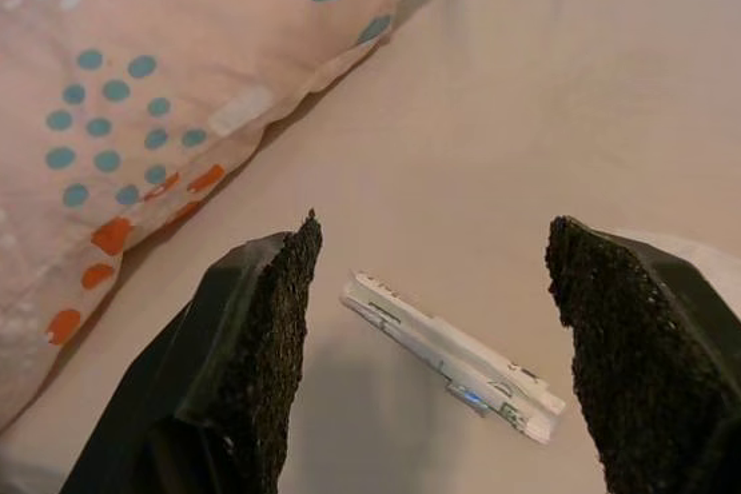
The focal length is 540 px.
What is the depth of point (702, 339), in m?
0.065
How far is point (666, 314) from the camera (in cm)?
7.0
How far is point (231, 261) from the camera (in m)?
0.081
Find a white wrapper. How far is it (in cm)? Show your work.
Position in the image: (454, 358)
Edge pixels: (341, 294), (557, 423)
Span in pixels = √((557 - 341)² + (423 - 294)²) = 252 px
Physical span ≈ 14.6 cm
Depth = focal length × physical span / span in pixels = 540 × 14.6 / 252 = 31.3 cm
